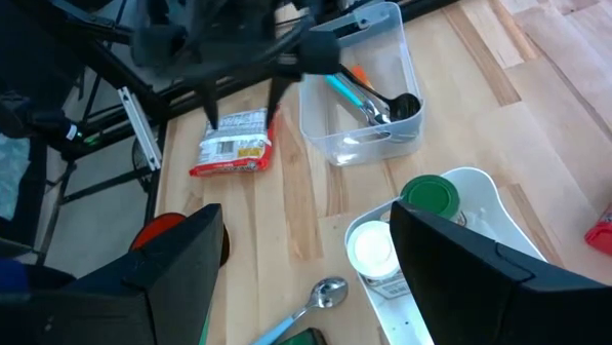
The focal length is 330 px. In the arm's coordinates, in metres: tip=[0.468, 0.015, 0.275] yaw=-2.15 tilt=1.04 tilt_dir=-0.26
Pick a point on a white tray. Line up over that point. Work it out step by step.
White tray: pixel (492, 223)
Where the gripper would land: (429, 331)
Error right in the picture ≈ 0.079 m
Error up in the picture ≈ 0.084 m
Picture right, in the arm's axes = (cos(yaw), sin(yaw)) = (cos(-2.15), sin(-2.15)) = (-0.547, -0.837)
Picture up, in the arm's axes = (-sin(yaw), cos(yaw)) = (0.837, -0.547)
Move = error right · picture right + error up · picture up = 0.079 · (-0.547, -0.837) + 0.084 · (0.837, -0.547) = (0.027, -0.112) m
New position = tip + move = (0.468, 0.015) + (0.027, -0.112) = (0.495, -0.097) m
Length of the move = √(0.027² + (-0.112)²) = 0.115 m
Lined up before the move (within 0.02 m)? 0.115 ≥ 0.02, so no
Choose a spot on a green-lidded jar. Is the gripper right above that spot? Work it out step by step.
Green-lidded jar: pixel (431, 193)
Where the gripper would land: (429, 331)
Error right in the picture ≈ 0.035 m
Error up in the picture ≈ 0.082 m
Picture right, in the arm's axes = (cos(yaw), sin(yaw)) = (cos(-2.15), sin(-2.15)) = (-0.547, -0.837)
Picture up, in the arm's axes = (-sin(yaw), cos(yaw)) = (0.837, -0.547)
Move = error right · picture right + error up · picture up = 0.035 · (-0.547, -0.837) + 0.082 · (0.837, -0.547) = (0.049, -0.074) m
New position = tip + move = (0.468, 0.015) + (0.049, -0.074) = (0.517, -0.059) m
Length of the move = √(0.049² + (-0.074)²) = 0.089 m
Lined up (within 0.02 m)? 0.089 ≥ 0.02, so no
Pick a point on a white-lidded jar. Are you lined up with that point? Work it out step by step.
White-lidded jar: pixel (371, 248)
Where the gripper would land: (429, 331)
Error right in the picture ≈ -0.018 m
Error up in the picture ≈ 0.046 m
Picture right, in the arm's axes = (cos(yaw), sin(yaw)) = (cos(-2.15), sin(-2.15)) = (-0.547, -0.837)
Picture up, in the arm's axes = (-sin(yaw), cos(yaw)) = (0.837, -0.547)
Move = error right · picture right + error up · picture up = -0.018 · (-0.547, -0.837) + 0.046 · (0.837, -0.547) = (0.048, -0.010) m
New position = tip + move = (0.468, 0.015) + (0.048, -0.010) = (0.516, 0.005) m
Length of the move = √(0.048² + (-0.010)²) = 0.049 m
Lined up (within 0.02 m)? 0.049 ≥ 0.02, so no
